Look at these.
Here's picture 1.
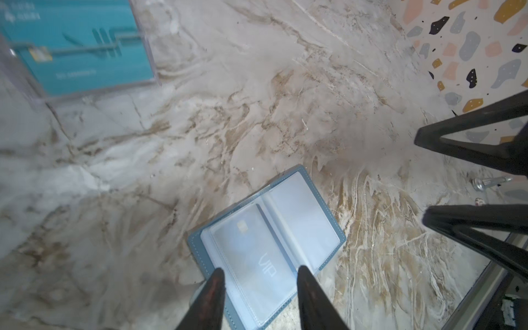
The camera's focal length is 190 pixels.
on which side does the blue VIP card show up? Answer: left
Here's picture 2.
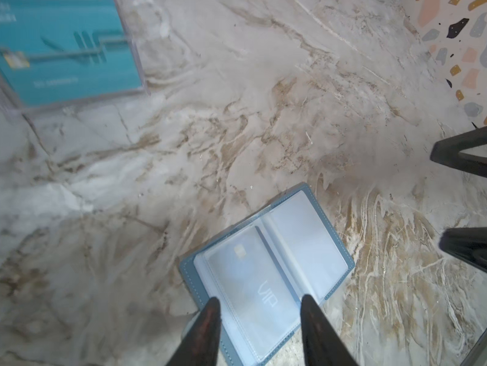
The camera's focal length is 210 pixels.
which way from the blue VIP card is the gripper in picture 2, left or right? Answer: right
